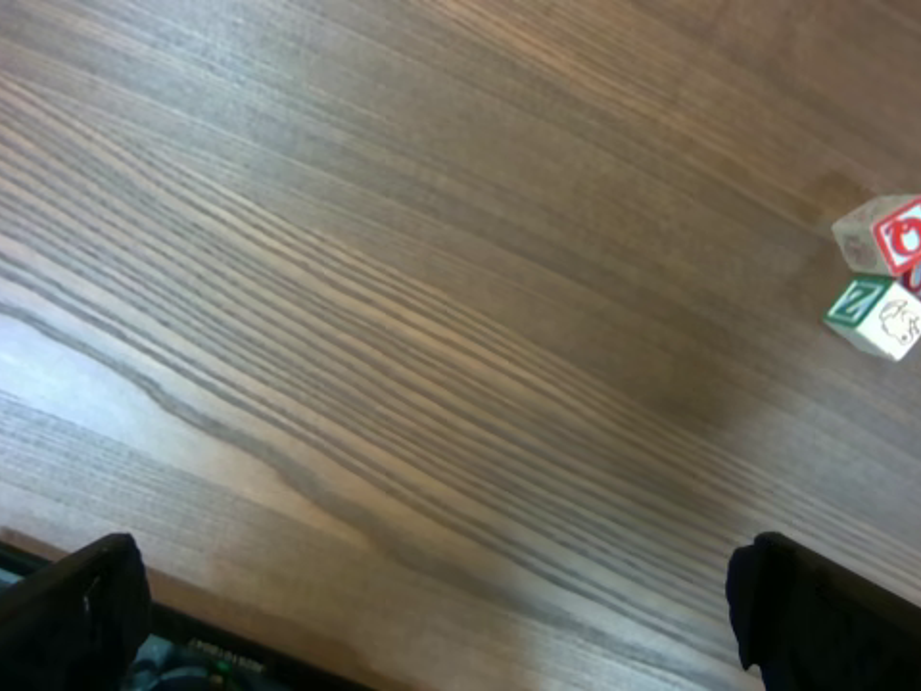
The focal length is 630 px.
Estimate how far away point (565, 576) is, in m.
0.36
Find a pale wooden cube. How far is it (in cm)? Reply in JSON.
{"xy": [879, 317], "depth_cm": 30.8}
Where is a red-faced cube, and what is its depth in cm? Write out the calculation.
Position in the image: (889, 237)
Edge pixels: (871, 199), (906, 270)
Size in pixels = sqrt((906 - 871)^2 + (270 - 199)^2) = 79 px
Physical size: about 4.0 cm
Distance = focal length * physical size / size in pixels = 630 * 4.0 / 79 = 31.9 cm
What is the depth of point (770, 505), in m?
0.36
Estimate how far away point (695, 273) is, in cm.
33.1
